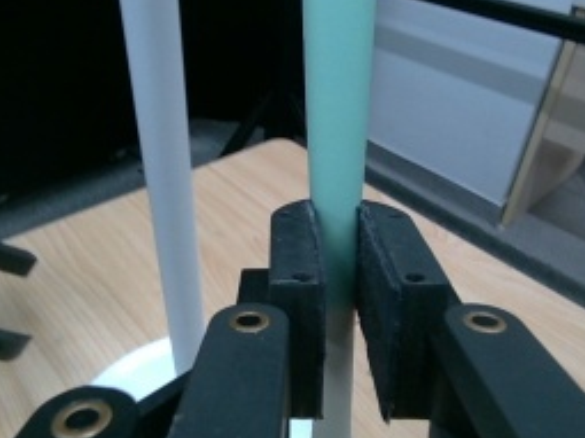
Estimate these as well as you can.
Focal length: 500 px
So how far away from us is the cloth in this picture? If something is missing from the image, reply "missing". missing
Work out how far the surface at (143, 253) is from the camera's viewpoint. The camera is 524mm from the surface at (143, 253).
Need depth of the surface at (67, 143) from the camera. 1585mm from the camera.
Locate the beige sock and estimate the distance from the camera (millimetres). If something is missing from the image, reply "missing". missing
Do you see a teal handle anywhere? yes
